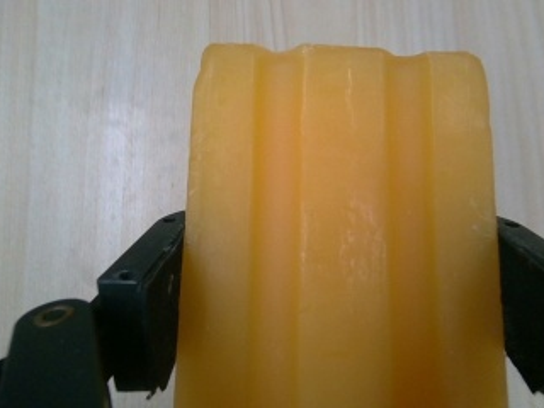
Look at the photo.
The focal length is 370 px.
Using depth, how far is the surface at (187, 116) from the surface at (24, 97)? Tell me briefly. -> Roughly 7.6 centimeters.
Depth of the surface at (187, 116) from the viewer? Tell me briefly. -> I'd estimate 18.1 centimeters.
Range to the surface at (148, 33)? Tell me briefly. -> Approximately 18.7 centimeters.
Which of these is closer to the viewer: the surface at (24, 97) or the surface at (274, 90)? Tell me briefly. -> Going with the surface at (274, 90).
